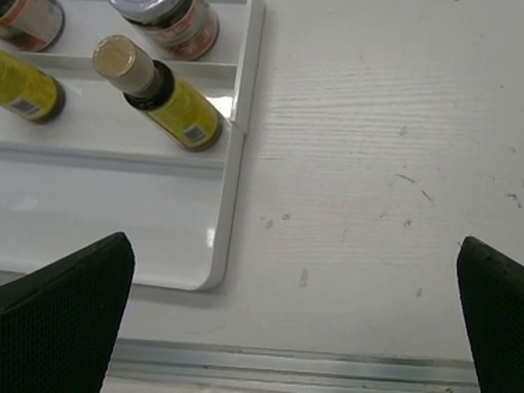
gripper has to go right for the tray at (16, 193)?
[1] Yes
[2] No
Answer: 2
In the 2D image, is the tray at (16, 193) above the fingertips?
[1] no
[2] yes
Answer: 2
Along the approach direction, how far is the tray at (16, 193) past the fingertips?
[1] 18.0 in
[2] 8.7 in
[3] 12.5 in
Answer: 2
